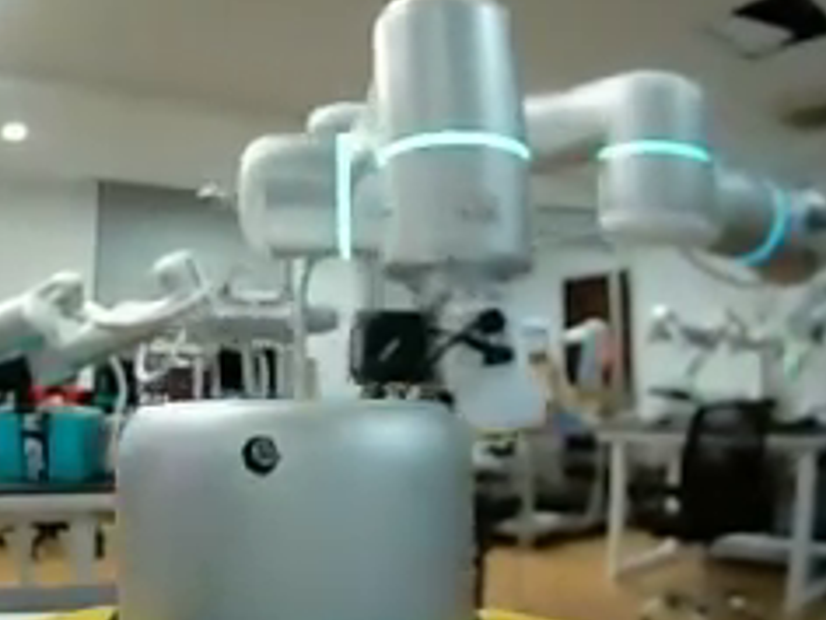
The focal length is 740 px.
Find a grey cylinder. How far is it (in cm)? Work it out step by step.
Location: (446, 78)
Edge pixels: (379, 137), (522, 132)
Apparent size = √((522 - 379)² + (137 - 132)²) = 143 px
Physical size ≈ 9.1 cm
Depth = focal length · physical size / apparent size = 740 · 9.1 / 143 = 47.1 cm
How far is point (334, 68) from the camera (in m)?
3.792
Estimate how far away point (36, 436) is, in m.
1.523
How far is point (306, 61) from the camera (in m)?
3.700
